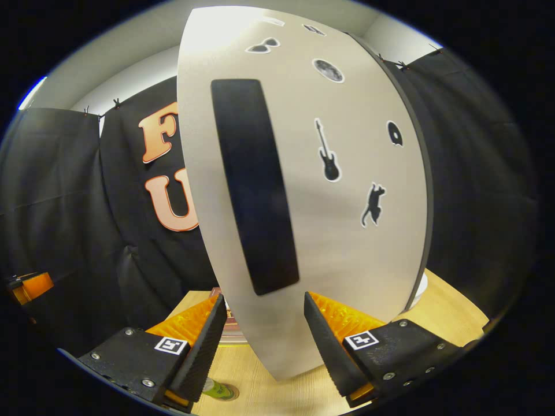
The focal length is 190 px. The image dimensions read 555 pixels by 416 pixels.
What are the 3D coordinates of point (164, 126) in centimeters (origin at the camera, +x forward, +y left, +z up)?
(64.1, 49.5, 42.3)

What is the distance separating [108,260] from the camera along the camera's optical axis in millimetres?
477

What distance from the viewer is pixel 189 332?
7.3cm

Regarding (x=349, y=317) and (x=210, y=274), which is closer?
(x=349, y=317)

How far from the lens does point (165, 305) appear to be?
1.937 ft

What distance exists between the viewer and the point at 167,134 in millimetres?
650

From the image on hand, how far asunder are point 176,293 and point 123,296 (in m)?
0.27

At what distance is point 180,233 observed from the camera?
2.353 feet

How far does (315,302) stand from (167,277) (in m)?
0.82

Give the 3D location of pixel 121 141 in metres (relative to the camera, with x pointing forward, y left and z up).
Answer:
(0.654, 0.814, 0.417)

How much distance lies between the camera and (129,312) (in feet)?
1.37

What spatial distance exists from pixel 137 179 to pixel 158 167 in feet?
0.47

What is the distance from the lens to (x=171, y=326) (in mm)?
74

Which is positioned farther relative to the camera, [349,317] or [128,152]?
[128,152]

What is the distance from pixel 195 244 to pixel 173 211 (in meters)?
0.19

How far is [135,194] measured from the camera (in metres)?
0.69

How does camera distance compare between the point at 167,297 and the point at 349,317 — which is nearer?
the point at 349,317

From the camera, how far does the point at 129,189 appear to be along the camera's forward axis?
67.3 centimetres

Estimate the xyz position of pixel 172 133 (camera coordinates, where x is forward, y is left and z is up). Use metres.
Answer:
(0.649, 0.446, 0.374)

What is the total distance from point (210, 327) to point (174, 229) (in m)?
0.74

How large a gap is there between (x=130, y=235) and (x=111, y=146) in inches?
22.76
